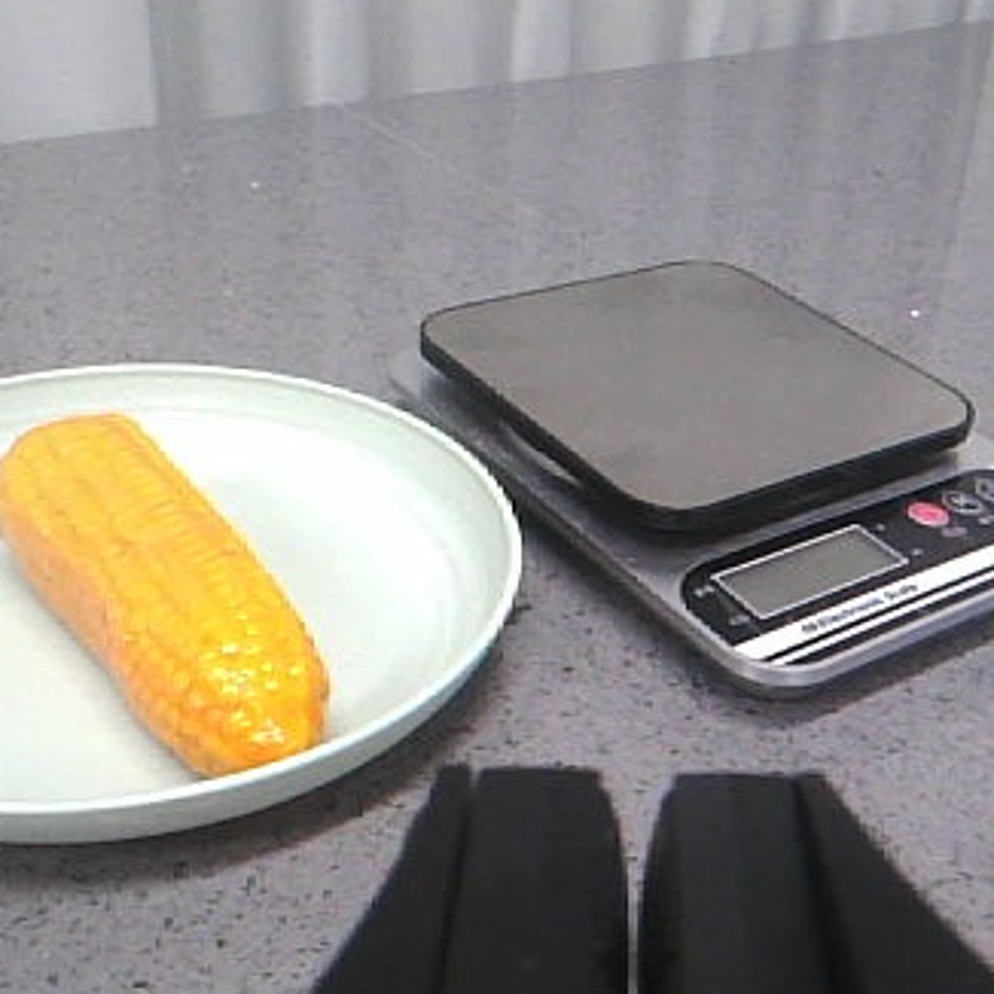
Which side is the corn on compared to the scale at pixel <782, 489> in the image, right or left? Left
In this gripper camera view, is the corn narrow enough to fit between fingers that open to 1 inch? Return a boolean. False
